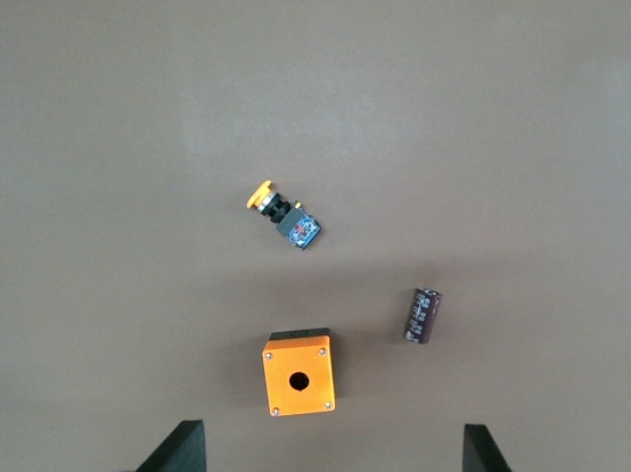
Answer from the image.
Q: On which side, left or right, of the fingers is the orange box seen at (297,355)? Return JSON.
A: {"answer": "left"}
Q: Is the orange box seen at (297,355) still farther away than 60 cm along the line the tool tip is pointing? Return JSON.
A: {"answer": false}
